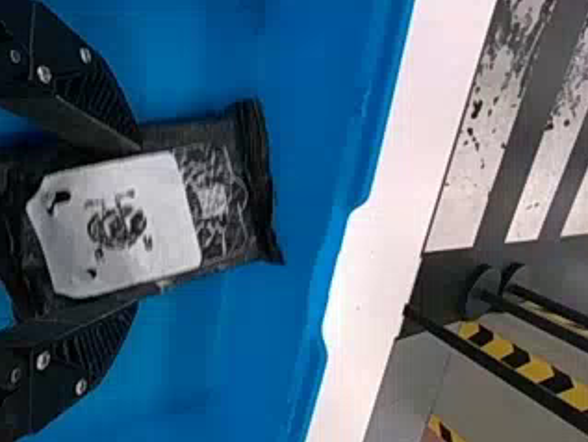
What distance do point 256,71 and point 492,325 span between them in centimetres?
246.9

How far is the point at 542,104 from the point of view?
198.8cm

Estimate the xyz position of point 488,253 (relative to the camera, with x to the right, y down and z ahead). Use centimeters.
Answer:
(104.4, 17.5, 220.7)

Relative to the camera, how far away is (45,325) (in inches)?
5.11

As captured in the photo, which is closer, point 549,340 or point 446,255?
point 446,255

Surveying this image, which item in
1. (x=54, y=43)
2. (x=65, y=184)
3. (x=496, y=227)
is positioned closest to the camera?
(x=54, y=43)

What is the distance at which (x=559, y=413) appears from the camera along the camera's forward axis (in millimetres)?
1241

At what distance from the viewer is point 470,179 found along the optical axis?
183.6 cm

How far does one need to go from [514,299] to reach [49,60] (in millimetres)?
2791

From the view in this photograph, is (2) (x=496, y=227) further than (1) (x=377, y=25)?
Yes

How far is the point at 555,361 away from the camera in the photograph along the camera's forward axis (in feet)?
6.725

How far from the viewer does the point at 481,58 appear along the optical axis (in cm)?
152.7

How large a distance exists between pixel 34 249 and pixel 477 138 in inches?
73.59

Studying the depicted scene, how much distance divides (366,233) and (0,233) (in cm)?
24.7

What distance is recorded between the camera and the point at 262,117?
0.212 meters

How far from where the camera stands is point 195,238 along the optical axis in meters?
0.199

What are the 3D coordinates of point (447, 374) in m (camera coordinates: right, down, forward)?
(0.887, 0.888, 2.363)

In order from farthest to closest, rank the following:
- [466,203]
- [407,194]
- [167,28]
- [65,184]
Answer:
[466,203] → [407,194] → [167,28] → [65,184]

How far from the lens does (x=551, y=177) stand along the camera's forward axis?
2.324 meters

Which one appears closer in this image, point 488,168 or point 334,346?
point 334,346

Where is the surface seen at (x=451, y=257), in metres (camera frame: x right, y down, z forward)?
(0.761, 0.176, 1.984)

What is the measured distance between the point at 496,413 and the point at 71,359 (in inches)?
98.40

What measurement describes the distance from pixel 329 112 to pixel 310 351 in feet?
0.430
